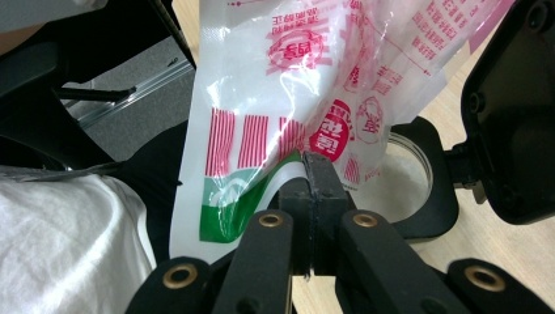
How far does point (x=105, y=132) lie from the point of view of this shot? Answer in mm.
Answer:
1322 mm
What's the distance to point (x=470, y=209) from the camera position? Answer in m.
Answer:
0.208 m
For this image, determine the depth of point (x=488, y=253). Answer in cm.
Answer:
19.4 cm
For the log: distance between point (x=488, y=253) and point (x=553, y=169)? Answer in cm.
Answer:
13.0 cm
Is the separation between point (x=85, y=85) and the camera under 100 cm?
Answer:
No
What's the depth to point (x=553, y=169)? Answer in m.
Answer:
0.094 m
